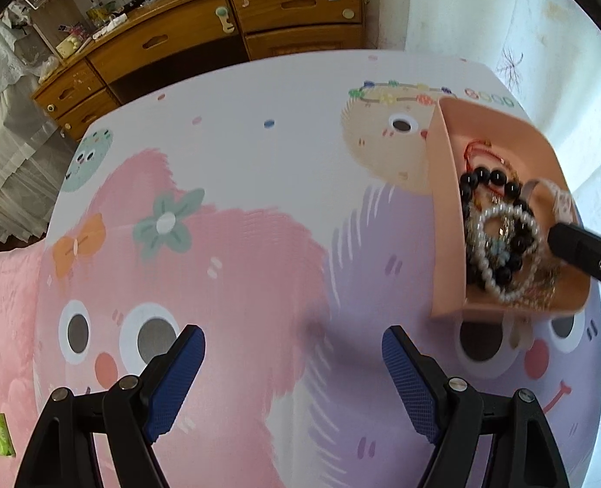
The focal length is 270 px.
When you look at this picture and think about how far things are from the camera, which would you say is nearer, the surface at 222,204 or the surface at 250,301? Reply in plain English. The surface at 250,301 sits closer.
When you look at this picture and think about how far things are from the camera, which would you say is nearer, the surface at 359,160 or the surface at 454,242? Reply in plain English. The surface at 454,242 sits closer.
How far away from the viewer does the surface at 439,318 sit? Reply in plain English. The camera is 159 millimetres from the surface at 439,318.
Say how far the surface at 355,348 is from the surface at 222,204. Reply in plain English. I get 152 millimetres.
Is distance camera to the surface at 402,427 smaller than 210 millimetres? yes
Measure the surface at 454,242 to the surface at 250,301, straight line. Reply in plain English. The distance is about 141 millimetres.
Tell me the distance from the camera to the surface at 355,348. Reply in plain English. It's 162 millimetres away.
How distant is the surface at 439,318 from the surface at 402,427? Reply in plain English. Roughly 79 millimetres.
